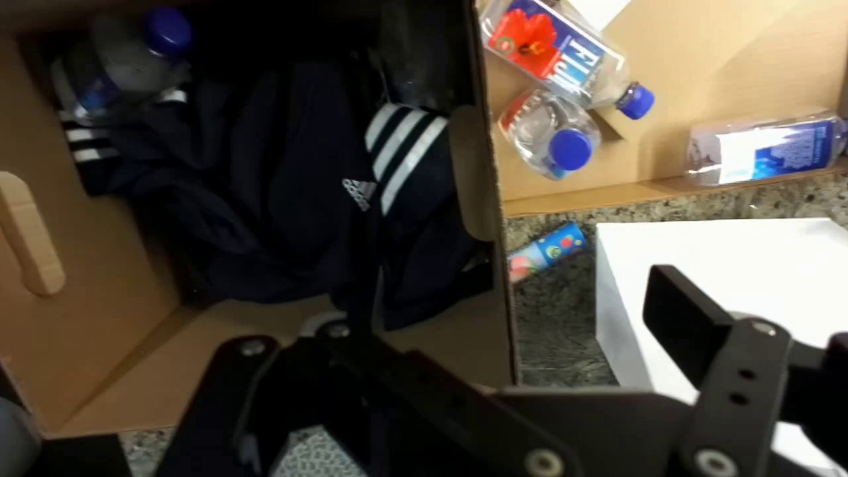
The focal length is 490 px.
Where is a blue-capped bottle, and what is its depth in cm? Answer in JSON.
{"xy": [558, 131], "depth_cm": 38.9}
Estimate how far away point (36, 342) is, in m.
0.397
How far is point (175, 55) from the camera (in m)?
0.363
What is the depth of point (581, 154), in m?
0.376
